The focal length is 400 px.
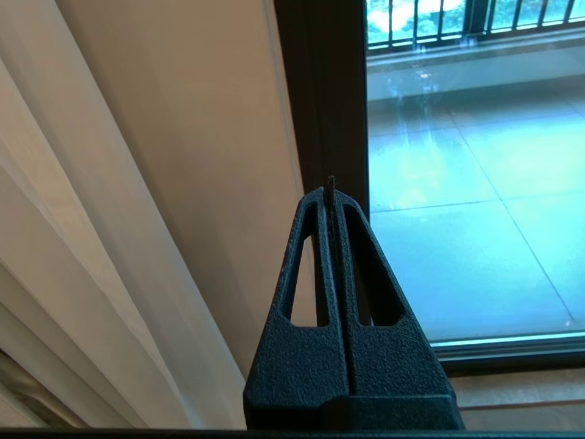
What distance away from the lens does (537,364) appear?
100.7 cm

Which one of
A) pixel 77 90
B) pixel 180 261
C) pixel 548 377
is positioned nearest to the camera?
pixel 77 90

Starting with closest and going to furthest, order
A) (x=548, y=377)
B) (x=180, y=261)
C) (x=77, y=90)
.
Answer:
(x=77, y=90)
(x=180, y=261)
(x=548, y=377)

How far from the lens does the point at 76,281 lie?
0.392 metres

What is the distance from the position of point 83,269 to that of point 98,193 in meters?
0.080

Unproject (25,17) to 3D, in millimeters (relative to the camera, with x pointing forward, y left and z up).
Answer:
(283, 190, 144)

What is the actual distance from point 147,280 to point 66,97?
0.209 metres

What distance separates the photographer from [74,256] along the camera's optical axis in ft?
1.229

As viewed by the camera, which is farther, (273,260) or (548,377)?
(548,377)

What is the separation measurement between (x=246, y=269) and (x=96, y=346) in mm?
209

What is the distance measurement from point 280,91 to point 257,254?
228 mm

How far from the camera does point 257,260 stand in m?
0.550

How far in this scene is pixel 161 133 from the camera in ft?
1.364

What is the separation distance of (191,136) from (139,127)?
0.054 m

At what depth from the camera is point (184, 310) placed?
48.9 cm

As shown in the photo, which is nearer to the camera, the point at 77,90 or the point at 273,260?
the point at 77,90

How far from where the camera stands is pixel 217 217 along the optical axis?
0.494 metres

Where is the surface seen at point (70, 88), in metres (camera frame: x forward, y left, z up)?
(0.314, 0.177, 0.104)

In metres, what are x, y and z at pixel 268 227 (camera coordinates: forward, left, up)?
(0.509, 0.032, -0.010)

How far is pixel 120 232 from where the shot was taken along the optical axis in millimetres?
395

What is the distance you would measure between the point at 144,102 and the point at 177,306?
238 millimetres

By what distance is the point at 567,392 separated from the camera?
3.191 feet

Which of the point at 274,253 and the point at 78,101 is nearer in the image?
the point at 78,101
